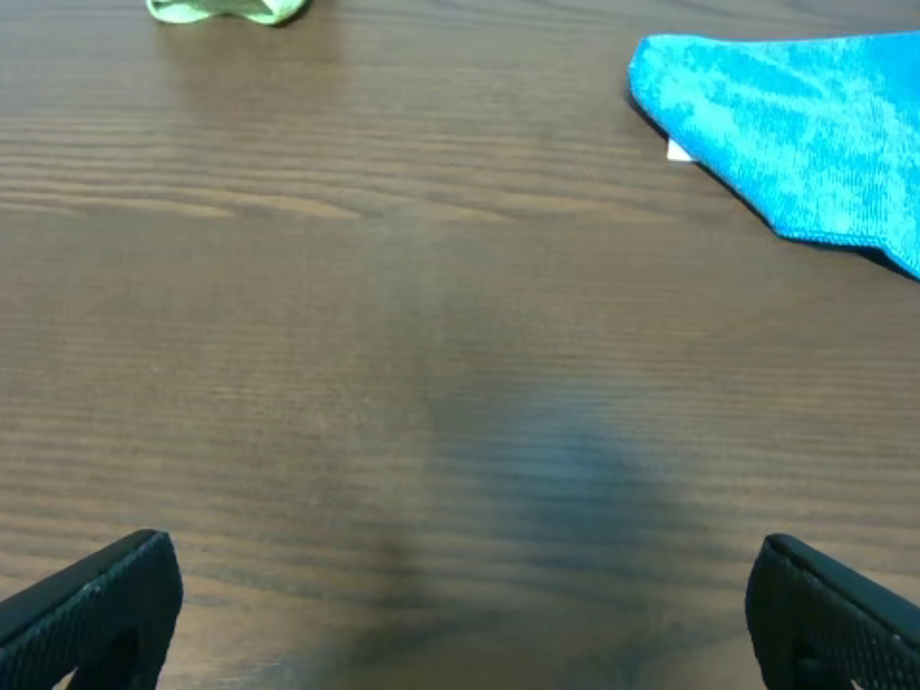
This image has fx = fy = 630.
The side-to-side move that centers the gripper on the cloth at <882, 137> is 23 cm to the right.
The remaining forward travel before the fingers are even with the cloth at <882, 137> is 28 cm.
